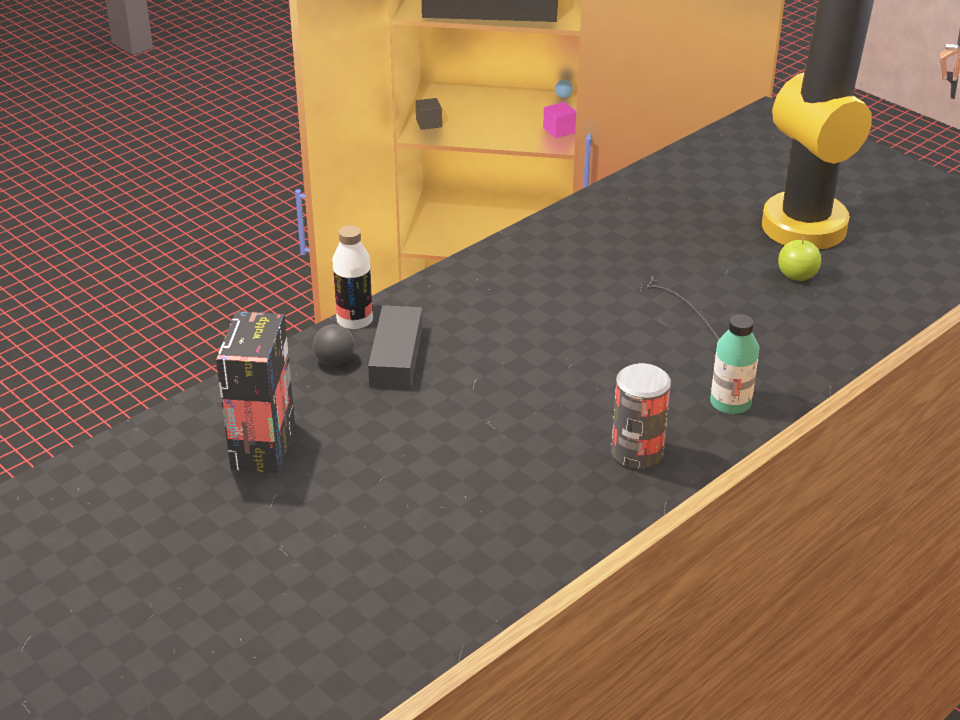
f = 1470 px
From the lens, the block at 395,347 is about 198 centimetres away.
The camera depth at the ball at 333,345 is 197 centimetres.
The extra depth of point 843,208 over the box at 256,391 is 52 centimetres.
In camera coordinates, the can at 640,416 has a depth of 178 centimetres.
From the viewpoint of this photo, point 894,309 is 212 centimetres away.
The estimated depth of point 386,316 from the camera is 204 centimetres.
The distance between the lens and point 85,118 is 438 centimetres.
The z-distance from the camera to point 247,445 is 181 centimetres.
